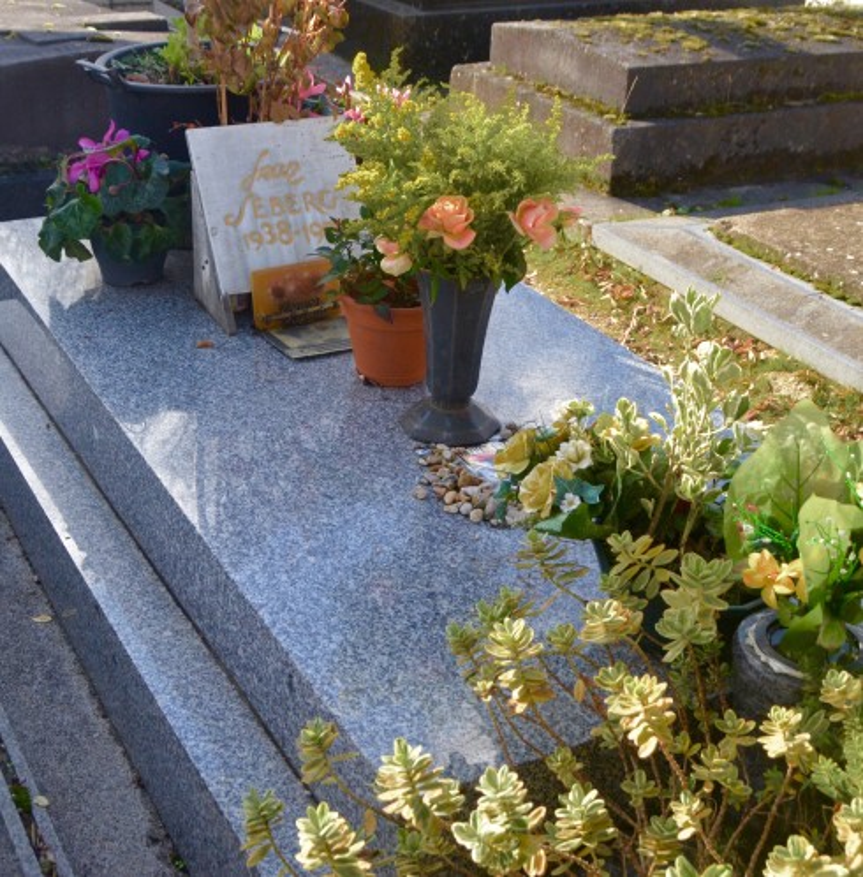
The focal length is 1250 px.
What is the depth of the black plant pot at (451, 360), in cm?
281.4
